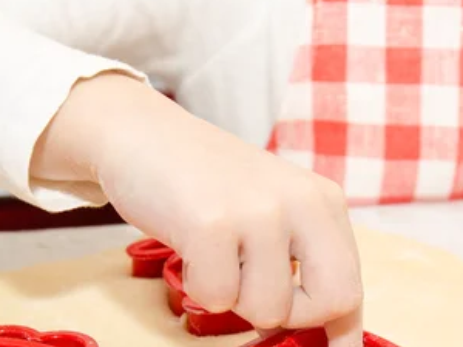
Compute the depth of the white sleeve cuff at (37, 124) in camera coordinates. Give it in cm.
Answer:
61.8
